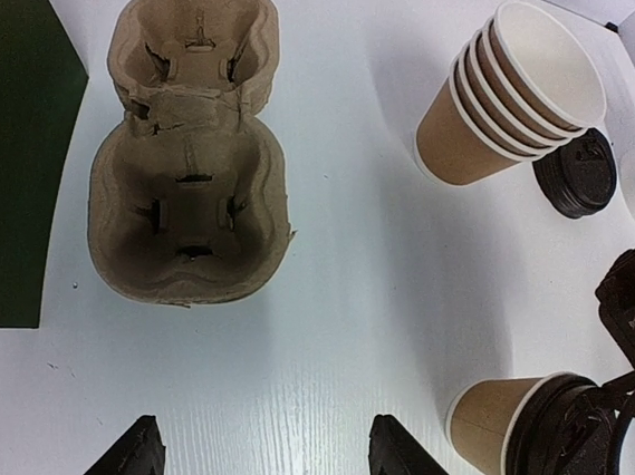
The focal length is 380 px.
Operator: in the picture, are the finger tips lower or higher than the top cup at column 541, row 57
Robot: The finger tips are lower in the picture.
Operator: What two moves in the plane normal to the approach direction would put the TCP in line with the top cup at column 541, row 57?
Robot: 170 millimeters to the right and 116 millimeters up.
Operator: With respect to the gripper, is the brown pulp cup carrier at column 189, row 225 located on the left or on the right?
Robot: I'd say left.
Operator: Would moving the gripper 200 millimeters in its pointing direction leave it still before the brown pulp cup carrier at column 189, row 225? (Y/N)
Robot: N
